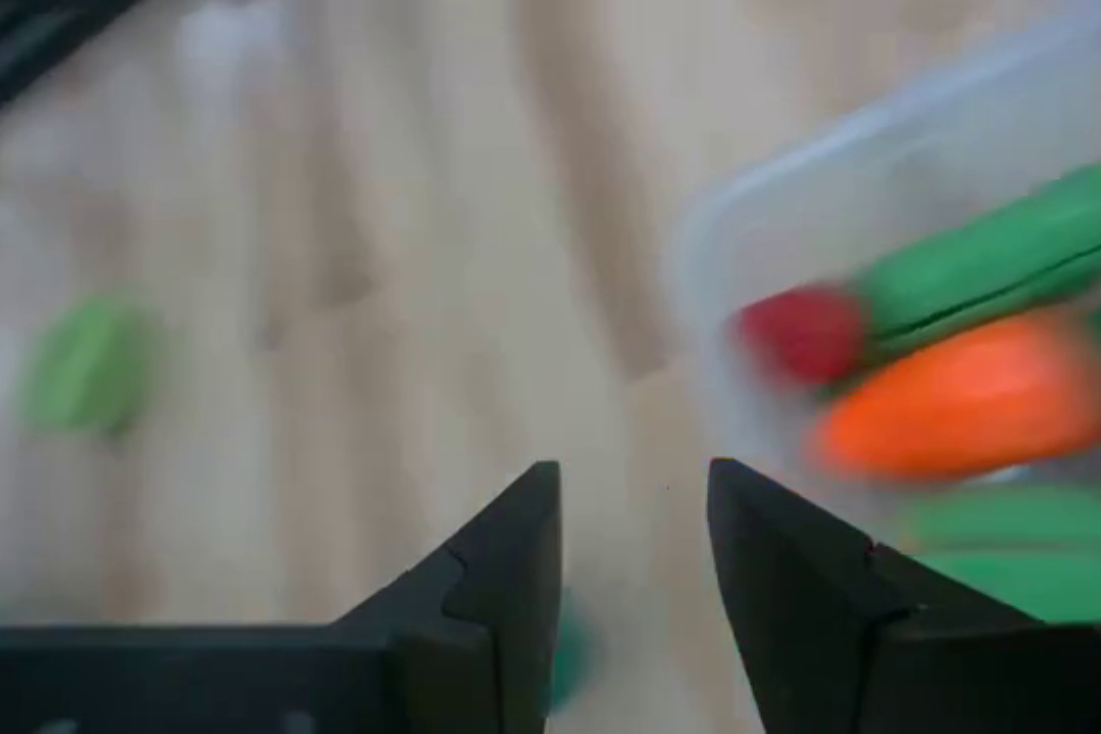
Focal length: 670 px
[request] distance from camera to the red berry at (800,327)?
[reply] 0.191 m.
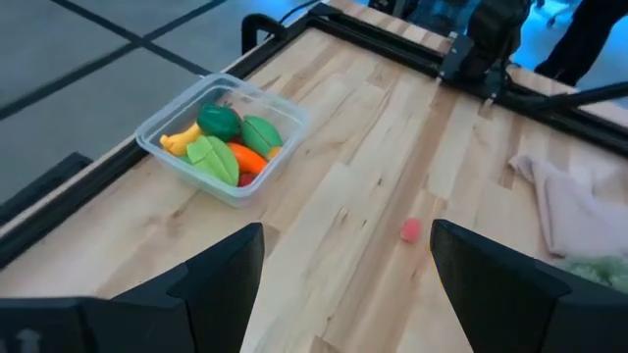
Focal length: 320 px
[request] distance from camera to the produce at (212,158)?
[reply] 0.378 m.
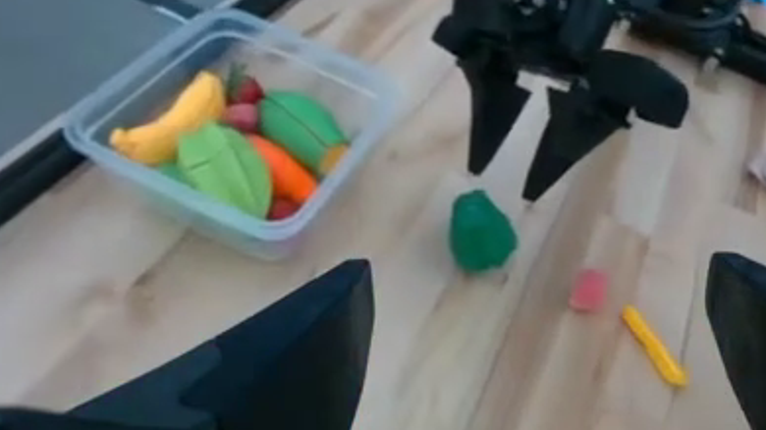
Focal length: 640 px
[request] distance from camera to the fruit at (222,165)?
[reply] 0.399 m.
